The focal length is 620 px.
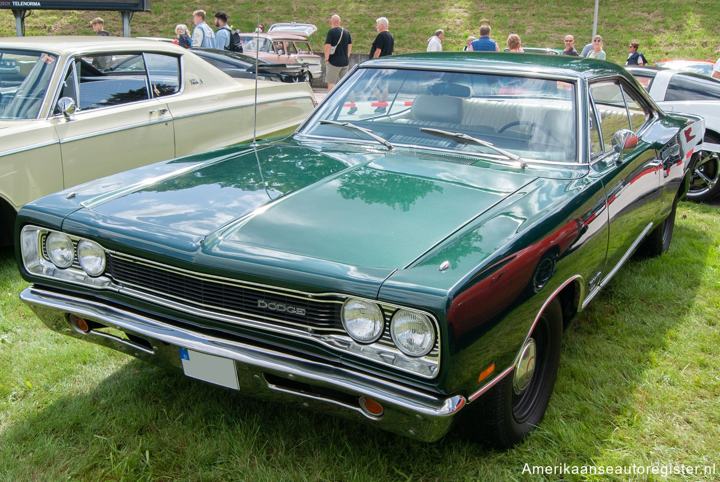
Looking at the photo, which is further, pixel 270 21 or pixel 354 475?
pixel 270 21

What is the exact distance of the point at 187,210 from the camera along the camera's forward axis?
96.4 inches

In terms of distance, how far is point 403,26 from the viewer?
2612cm

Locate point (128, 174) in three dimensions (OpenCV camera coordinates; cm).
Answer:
(-111, -32, 297)

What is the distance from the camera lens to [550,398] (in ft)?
9.34

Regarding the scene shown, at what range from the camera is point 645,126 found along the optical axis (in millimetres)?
4059

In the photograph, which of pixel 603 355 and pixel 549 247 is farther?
pixel 603 355

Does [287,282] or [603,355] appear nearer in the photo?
[287,282]

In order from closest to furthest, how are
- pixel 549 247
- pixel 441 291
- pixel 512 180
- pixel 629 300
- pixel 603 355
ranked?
pixel 441 291, pixel 549 247, pixel 512 180, pixel 603 355, pixel 629 300

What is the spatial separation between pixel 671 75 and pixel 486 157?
4663mm

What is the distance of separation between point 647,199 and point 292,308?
2.49 metres

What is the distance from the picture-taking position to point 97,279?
246cm

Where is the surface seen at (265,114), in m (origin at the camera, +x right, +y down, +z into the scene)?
(-0.88, -1.17, 5.75)

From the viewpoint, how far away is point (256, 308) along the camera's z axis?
2143 millimetres

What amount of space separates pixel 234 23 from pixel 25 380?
88.1 feet

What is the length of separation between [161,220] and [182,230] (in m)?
0.15

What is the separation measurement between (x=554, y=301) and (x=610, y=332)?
4.05 ft

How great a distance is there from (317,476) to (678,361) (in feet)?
6.67

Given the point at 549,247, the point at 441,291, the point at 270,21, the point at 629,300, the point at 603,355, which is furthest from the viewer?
the point at 270,21

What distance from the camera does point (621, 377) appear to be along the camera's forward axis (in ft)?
10.00

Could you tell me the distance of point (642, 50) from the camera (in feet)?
76.9

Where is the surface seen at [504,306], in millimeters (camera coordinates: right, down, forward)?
(478, 216, 2043)

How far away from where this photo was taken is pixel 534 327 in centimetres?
233
